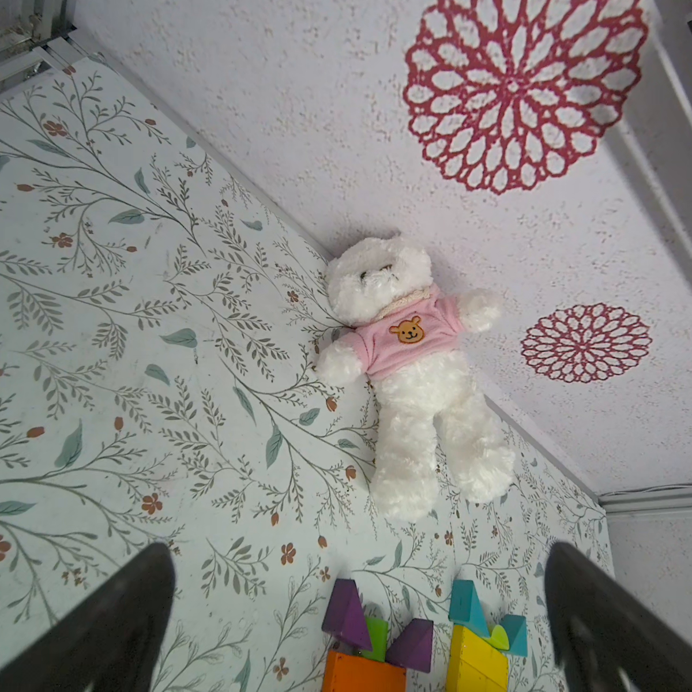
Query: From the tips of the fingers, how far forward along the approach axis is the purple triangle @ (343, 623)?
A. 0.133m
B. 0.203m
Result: A
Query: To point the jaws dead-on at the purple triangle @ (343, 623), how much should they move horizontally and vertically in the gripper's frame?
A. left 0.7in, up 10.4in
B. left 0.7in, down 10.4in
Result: B
